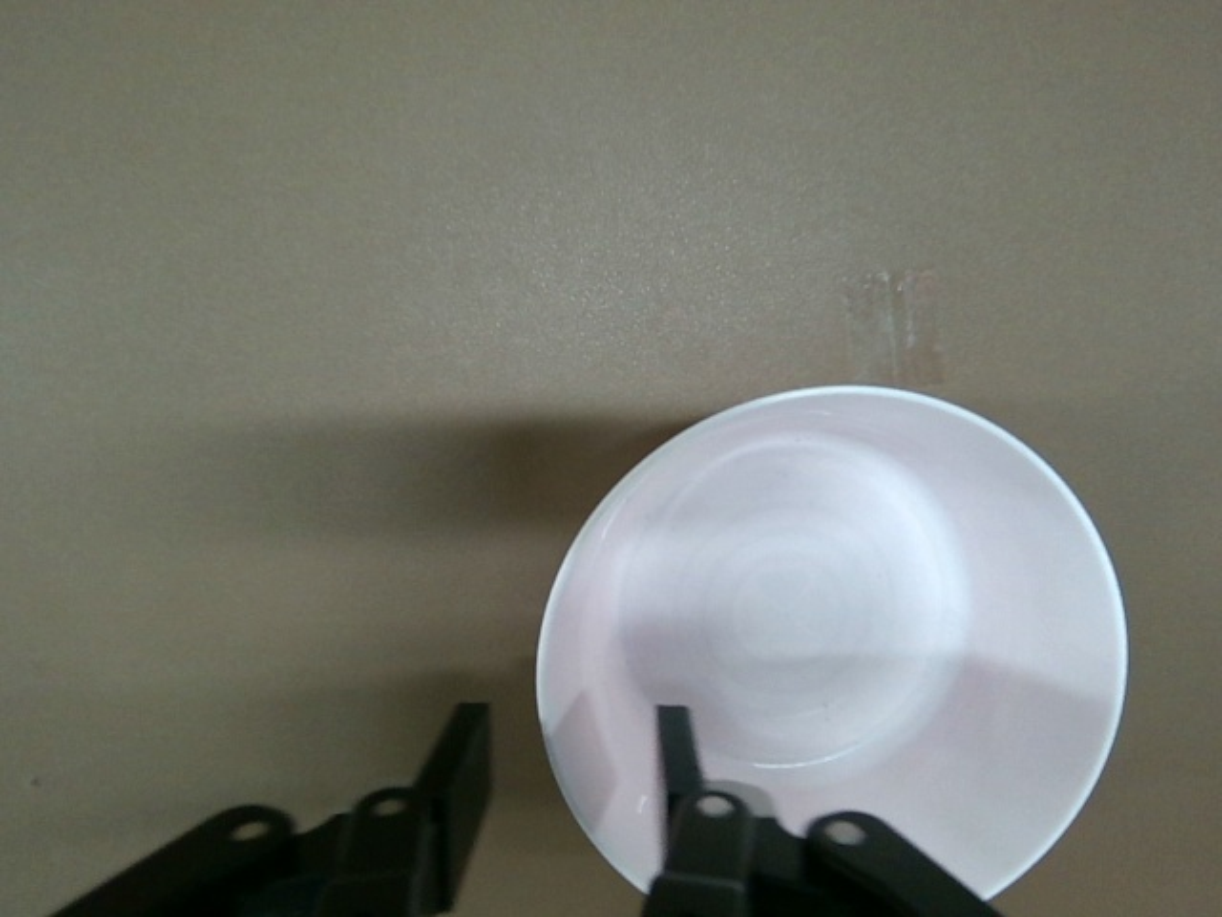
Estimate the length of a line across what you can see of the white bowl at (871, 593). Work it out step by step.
True size ≈ 12.2 cm
Edge pixels: (541, 634), (1126, 644)
Size in pixels = √((1126 - 541)² + (644 - 634)²) = 585 px
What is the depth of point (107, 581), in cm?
18.9
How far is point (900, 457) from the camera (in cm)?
18.0
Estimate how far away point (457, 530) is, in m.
0.189
